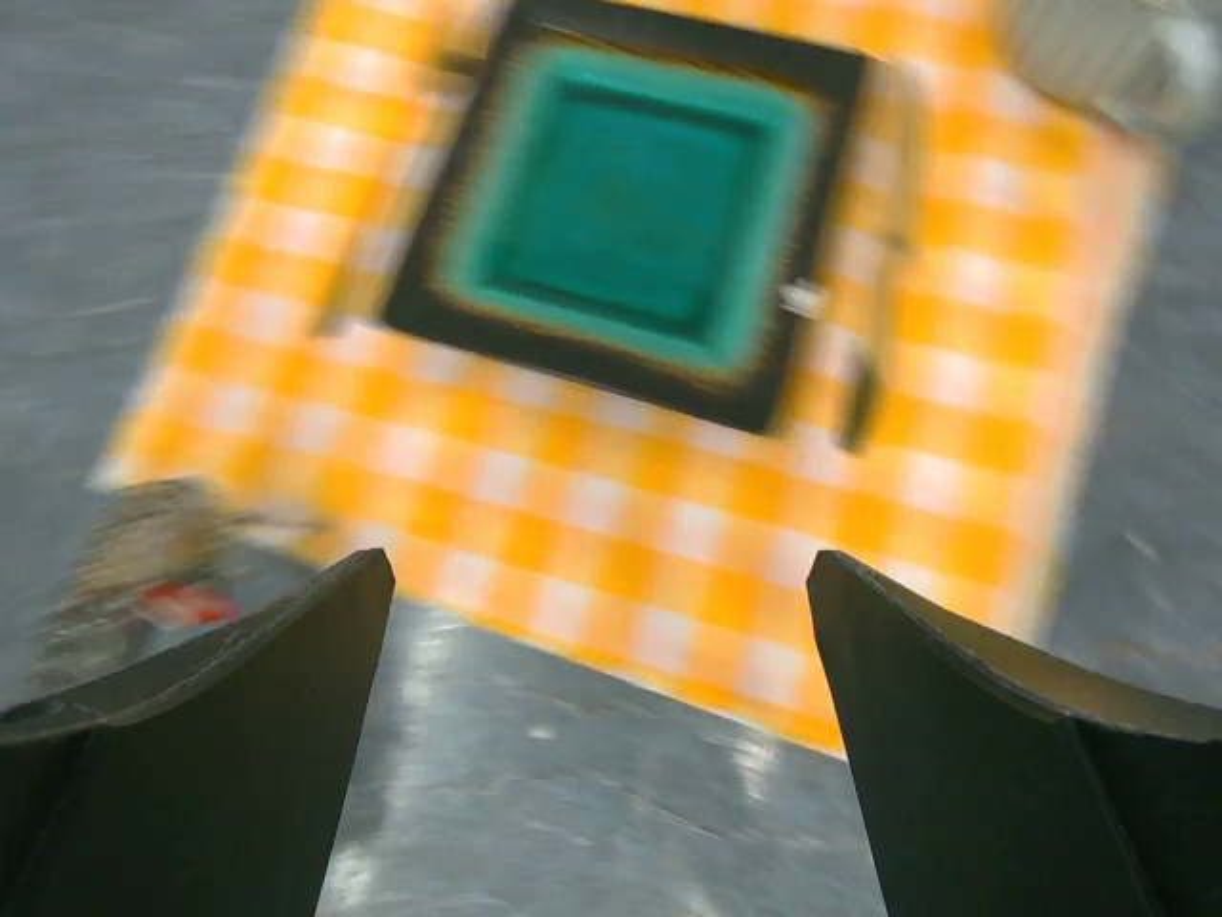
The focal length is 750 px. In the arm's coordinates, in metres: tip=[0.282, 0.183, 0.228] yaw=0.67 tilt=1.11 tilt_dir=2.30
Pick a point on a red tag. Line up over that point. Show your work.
Red tag: at (176, 606)
Going straight down, the gripper lands at: (658, 610)
Gap right in the image ~ -0.228 m
Gap up in the image ~ 0.003 m
Image right, in the arm's axes = (cos(yaw), sin(yaw)) = (cos(0.67), sin(0.67)) = (0.784, 0.621)
Image up, in the arm's axes = (-sin(yaw), cos(yaw)) = (-0.621, 0.784)
Move = gap right * image right + gap up * image up = -0.228 * (0.784, 0.621) + 0.003 * (-0.621, 0.784) = (-0.181, -0.139) m
New position = tip + move = (0.282, 0.183) + (-0.181, -0.139) = (0.101, 0.044) m
Length of the move = sqrt((-0.181)**2 + (-0.139)**2) = 0.228 m
Already lined up (within 0.02 m)? 0.228 >= 0.02, so no
